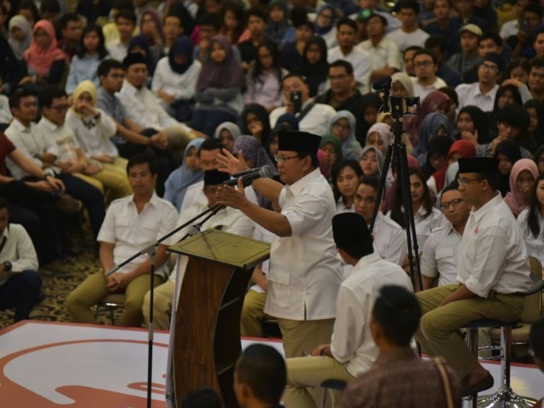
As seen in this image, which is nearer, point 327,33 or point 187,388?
point 187,388

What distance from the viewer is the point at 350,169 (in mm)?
14155

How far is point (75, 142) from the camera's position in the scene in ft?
57.2

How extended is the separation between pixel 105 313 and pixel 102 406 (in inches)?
175

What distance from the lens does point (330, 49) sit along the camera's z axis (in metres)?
21.8

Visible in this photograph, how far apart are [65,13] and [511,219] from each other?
13652 mm

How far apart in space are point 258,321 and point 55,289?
9.96 feet

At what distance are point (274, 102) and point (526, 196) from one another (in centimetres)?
647

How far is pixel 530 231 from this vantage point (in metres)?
12.8

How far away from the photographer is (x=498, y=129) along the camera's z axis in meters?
16.4

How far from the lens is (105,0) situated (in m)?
25.3

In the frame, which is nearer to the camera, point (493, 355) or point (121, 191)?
point (493, 355)

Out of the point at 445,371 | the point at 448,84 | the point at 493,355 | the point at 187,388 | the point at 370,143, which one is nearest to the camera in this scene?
the point at 445,371

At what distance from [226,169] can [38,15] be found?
13.9 metres

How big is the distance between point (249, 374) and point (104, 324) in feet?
23.9

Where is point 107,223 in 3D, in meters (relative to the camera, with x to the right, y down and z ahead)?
(-1.10, 0.13, 13.99)

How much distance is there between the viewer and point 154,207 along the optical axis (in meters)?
13.9

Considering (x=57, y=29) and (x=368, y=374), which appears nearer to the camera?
(x=368, y=374)

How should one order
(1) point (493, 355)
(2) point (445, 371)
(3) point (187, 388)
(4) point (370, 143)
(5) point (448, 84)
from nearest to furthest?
(2) point (445, 371)
(3) point (187, 388)
(1) point (493, 355)
(4) point (370, 143)
(5) point (448, 84)

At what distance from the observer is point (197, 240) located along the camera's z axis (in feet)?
31.9

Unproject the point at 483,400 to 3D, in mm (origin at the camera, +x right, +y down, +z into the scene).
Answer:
(1094, 1014, 10751)

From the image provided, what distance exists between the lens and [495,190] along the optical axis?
1043 cm

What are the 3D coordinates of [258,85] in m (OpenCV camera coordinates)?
(-0.13, -1.14, 20.04)
